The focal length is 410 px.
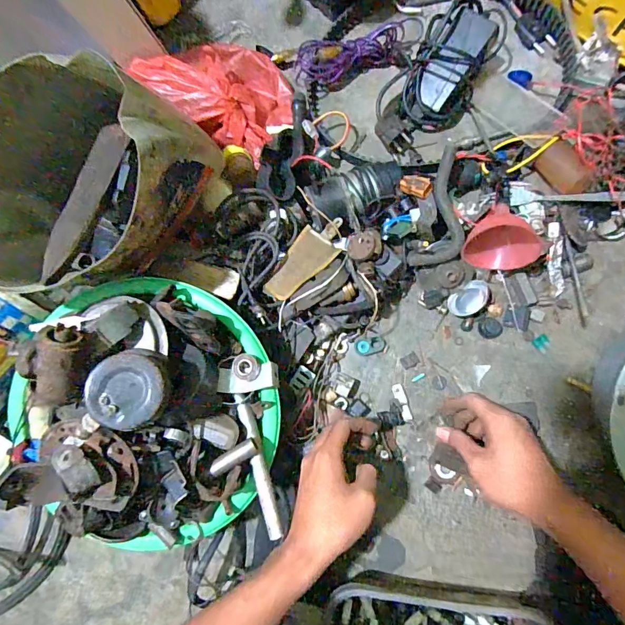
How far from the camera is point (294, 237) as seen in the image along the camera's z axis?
1.655ft

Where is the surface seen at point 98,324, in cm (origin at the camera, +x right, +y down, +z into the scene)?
(-18.1, 1.0, 34.8)

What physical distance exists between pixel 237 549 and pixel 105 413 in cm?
29.1

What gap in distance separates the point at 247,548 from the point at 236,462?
19.1 centimetres

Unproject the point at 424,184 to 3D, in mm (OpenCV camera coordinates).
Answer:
(126, -145, 464)

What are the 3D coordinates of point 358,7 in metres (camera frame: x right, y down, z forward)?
(0.062, -0.413, 0.558)

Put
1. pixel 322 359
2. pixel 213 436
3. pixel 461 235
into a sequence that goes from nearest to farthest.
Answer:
pixel 213 436, pixel 461 235, pixel 322 359

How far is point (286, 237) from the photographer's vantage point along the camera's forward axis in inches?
19.84

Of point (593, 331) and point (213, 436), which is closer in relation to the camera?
point (213, 436)

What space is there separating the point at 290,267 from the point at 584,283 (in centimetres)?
35.7

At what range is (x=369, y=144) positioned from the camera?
551 mm

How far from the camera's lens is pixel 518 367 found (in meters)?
0.50

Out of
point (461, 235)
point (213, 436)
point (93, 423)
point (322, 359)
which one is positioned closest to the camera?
point (93, 423)

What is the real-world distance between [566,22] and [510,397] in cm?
45.6

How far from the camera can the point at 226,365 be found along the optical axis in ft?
1.36

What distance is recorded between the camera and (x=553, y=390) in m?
0.49

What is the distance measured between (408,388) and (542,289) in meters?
0.20

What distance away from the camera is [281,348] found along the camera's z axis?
0.50 m

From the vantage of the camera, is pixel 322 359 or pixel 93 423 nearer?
pixel 93 423

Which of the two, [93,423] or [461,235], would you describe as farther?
[461,235]

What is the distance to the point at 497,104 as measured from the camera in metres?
0.52

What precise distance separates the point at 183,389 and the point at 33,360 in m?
0.12

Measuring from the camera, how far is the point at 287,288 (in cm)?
47.4
